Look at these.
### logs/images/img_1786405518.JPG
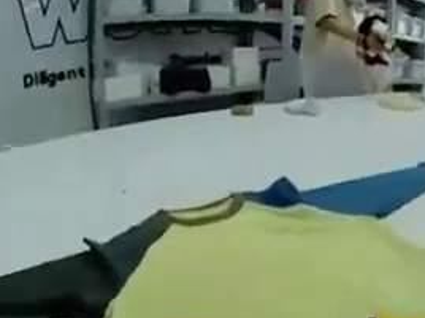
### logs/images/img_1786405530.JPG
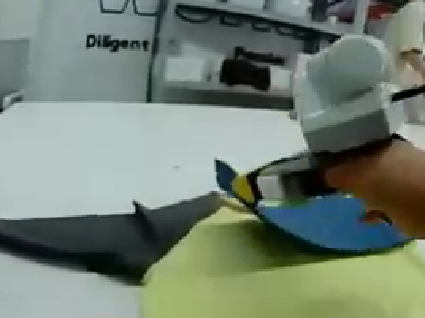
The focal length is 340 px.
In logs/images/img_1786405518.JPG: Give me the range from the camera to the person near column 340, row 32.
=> 149.6 cm
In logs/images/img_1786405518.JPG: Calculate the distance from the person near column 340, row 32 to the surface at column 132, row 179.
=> 132.6 cm
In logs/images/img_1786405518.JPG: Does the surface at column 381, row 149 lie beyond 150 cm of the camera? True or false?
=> false
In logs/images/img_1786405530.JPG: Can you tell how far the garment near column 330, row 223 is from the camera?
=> 44.0 cm
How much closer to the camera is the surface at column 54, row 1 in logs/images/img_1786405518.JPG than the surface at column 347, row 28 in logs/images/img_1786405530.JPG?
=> 39.4 cm
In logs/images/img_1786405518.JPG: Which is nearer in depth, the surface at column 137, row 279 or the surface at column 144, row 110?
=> the surface at column 137, row 279
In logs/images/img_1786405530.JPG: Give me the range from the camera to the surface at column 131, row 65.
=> 259.4 cm
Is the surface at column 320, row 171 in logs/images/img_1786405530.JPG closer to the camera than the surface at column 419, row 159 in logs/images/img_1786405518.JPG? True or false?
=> true
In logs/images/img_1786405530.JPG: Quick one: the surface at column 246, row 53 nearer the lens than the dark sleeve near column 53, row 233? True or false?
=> false
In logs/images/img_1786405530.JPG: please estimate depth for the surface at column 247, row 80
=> 230.4 cm
